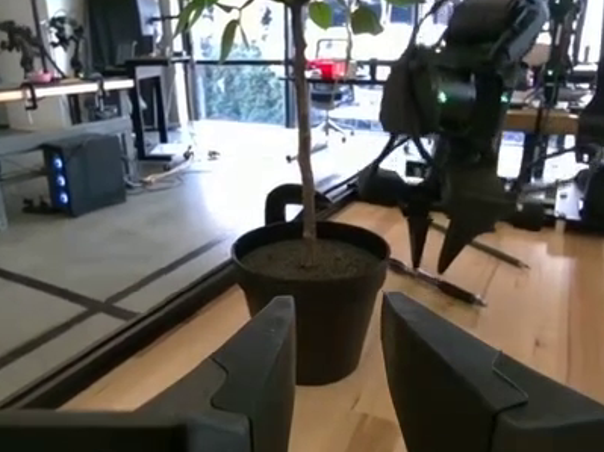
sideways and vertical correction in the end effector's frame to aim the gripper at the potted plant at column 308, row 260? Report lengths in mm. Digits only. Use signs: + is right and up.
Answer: 2, -99
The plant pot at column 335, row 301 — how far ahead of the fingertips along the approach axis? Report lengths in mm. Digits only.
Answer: 203
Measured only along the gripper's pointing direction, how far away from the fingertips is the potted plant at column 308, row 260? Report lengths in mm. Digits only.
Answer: 260
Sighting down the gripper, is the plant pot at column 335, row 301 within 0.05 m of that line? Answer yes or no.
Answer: No.
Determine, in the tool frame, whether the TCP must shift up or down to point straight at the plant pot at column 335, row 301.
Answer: down
